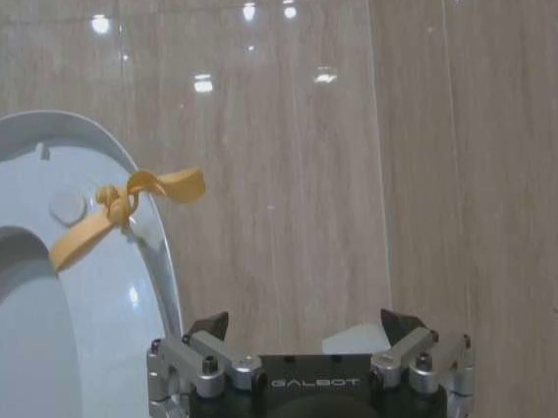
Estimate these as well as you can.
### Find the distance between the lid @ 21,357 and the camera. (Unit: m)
about 0.301m

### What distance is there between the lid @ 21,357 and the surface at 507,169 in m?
about 0.484m

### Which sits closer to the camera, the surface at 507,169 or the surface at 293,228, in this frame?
the surface at 507,169

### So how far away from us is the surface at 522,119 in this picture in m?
about 0.275m

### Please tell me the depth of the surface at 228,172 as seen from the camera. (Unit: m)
about 0.603m

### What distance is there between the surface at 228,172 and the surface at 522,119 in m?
about 0.456m

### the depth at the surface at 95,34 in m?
about 0.629m

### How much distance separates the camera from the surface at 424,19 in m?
about 0.427m

